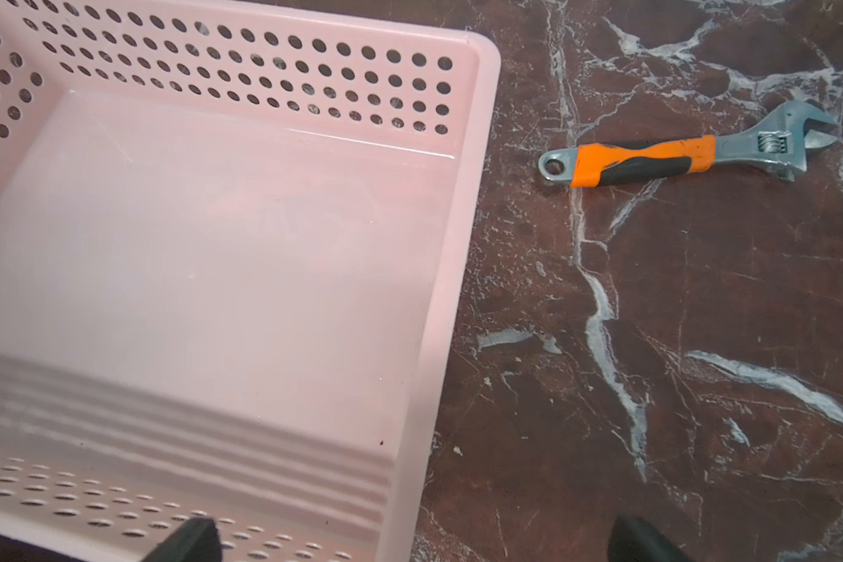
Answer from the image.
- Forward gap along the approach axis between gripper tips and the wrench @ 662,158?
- 22.2 centimetres.
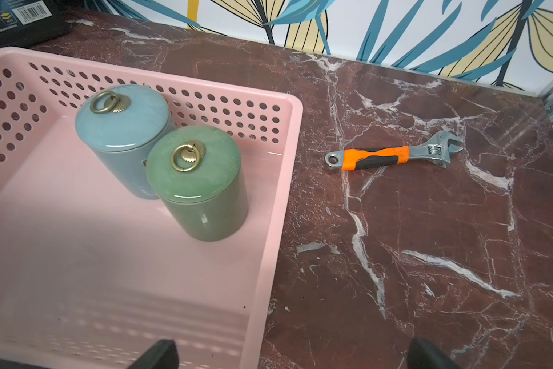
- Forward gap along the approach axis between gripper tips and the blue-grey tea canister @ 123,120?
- 16.4 centimetres.
